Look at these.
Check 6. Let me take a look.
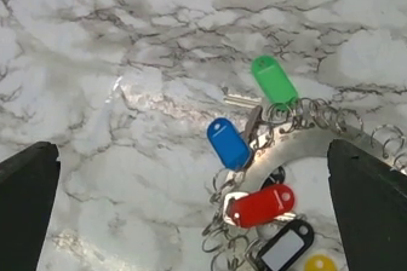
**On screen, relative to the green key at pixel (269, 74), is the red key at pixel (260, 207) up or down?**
down

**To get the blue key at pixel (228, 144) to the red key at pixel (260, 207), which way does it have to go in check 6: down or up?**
down

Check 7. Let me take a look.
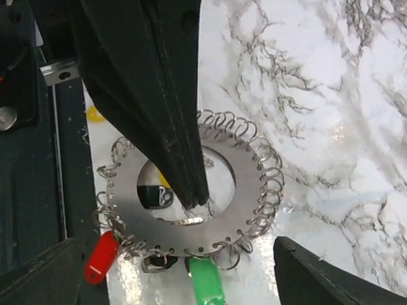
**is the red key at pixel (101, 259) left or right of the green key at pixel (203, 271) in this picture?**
left

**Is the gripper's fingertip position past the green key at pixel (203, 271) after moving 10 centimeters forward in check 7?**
Yes

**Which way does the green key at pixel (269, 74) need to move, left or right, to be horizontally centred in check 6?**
left

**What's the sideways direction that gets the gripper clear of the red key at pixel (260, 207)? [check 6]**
left

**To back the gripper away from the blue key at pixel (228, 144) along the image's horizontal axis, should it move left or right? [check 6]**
left

